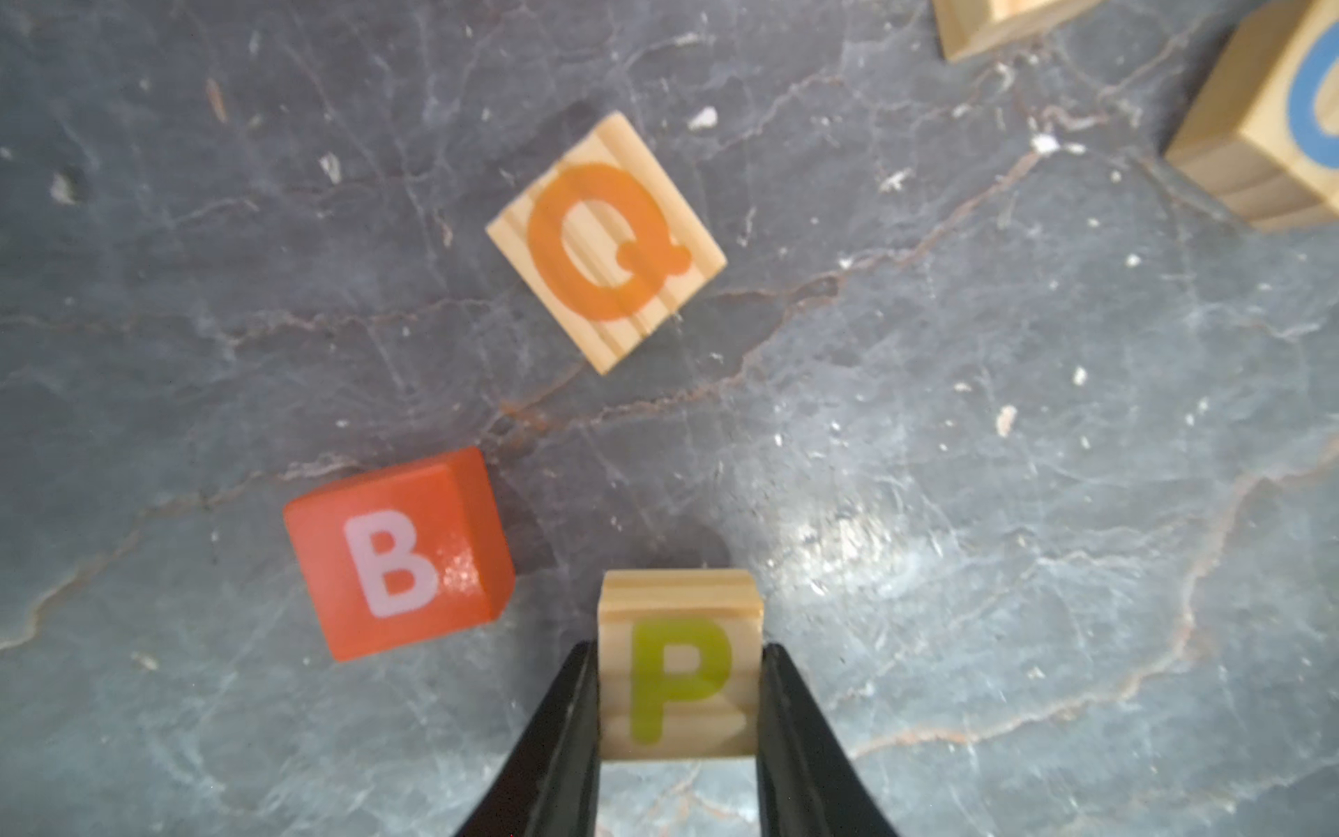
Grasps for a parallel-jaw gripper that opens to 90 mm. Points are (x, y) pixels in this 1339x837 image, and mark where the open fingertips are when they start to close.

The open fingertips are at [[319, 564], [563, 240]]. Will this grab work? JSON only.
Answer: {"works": false, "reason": "finger_hits_object"}

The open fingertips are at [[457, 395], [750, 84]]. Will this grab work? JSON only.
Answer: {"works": true}

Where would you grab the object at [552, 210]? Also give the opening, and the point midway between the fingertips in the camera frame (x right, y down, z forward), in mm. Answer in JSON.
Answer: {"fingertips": [[507, 348], [719, 165]], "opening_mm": 52, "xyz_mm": [-12, -27, 89]}

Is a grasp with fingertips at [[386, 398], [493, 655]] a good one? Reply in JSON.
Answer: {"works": true}

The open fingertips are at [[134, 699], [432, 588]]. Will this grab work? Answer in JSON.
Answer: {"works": false, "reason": "finger_hits_object"}

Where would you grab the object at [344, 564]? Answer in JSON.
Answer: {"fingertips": [[287, 576], [552, 502]]}

